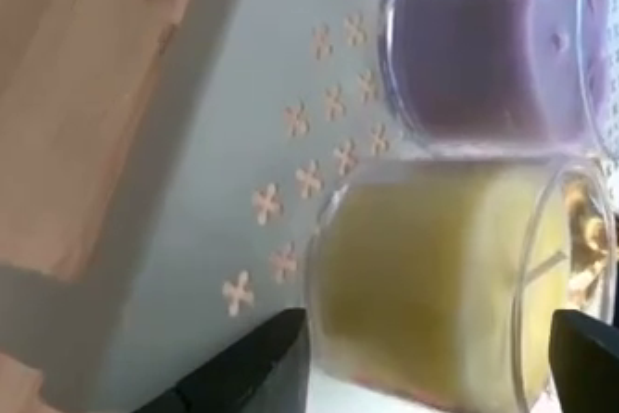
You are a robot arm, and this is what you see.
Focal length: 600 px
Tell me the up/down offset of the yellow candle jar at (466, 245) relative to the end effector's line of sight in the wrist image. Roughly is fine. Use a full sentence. In the gripper frame, the vertical correction needed to align with the yellow candle jar at (466, 245) is 0.02 meters up.
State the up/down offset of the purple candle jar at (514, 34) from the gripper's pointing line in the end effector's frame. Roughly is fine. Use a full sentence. In the gripper frame, the vertical correction needed to align with the purple candle jar at (514, 34) is 0.05 meters up.
